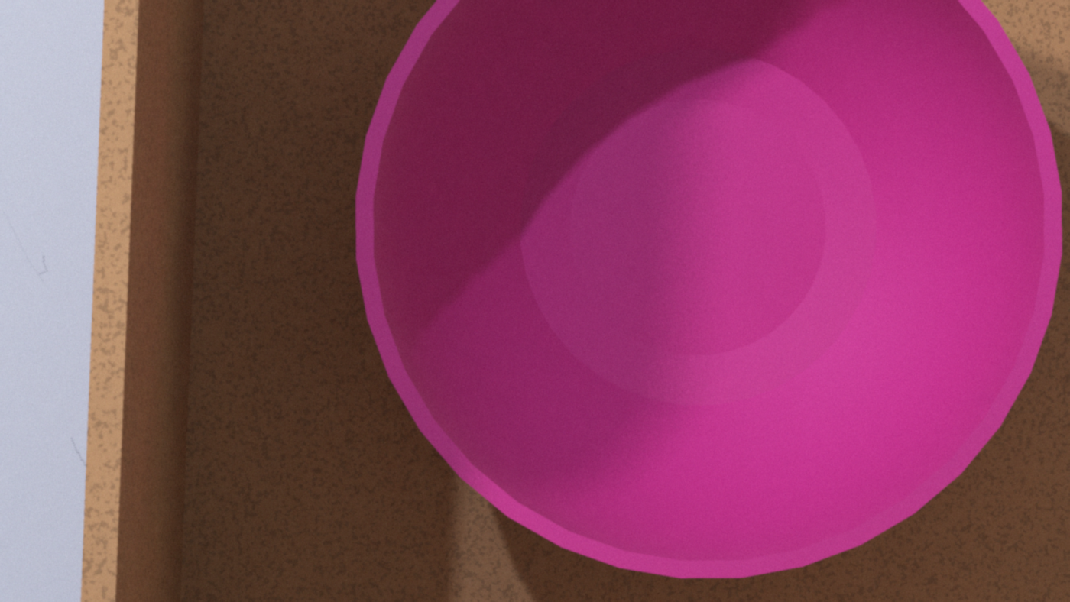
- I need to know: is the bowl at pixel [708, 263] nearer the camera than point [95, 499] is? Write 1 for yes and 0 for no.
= 0
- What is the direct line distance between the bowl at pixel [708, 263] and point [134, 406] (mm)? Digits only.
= 136
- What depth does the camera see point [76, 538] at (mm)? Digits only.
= 734
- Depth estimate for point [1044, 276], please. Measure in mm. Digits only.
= 681
